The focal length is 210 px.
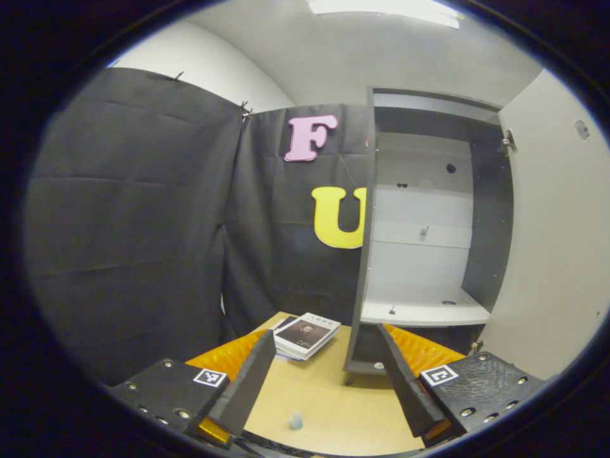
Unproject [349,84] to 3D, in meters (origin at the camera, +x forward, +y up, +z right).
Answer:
(1.968, 2.161, 0.515)

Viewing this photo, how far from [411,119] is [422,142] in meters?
0.194

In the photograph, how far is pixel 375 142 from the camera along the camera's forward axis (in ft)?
1.284

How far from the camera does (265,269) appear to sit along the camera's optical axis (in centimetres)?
104.6

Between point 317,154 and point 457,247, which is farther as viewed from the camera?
point 317,154

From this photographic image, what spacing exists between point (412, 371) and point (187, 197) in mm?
1078

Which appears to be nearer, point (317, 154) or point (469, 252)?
point (469, 252)

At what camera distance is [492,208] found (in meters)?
0.393

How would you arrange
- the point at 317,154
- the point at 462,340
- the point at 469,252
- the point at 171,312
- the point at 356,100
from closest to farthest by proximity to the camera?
1. the point at 462,340
2. the point at 469,252
3. the point at 171,312
4. the point at 317,154
5. the point at 356,100

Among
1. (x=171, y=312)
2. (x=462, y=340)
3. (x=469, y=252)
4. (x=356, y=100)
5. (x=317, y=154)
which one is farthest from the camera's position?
(x=356, y=100)

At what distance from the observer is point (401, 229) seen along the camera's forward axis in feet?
2.132

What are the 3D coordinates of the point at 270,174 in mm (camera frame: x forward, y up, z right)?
(1071, 338, -194)

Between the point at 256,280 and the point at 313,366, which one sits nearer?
the point at 313,366

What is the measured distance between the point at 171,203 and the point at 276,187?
55.5cm

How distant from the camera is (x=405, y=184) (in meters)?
0.641

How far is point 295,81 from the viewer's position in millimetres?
2097

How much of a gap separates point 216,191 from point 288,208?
1.407 feet

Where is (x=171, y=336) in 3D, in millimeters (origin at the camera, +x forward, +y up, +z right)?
(714, -600, -692)

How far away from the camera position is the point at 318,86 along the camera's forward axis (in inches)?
85.11

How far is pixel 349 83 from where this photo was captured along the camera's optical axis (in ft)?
6.409

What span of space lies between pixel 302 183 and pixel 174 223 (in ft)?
2.231

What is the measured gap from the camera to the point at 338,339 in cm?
76.7

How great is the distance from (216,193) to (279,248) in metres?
0.497
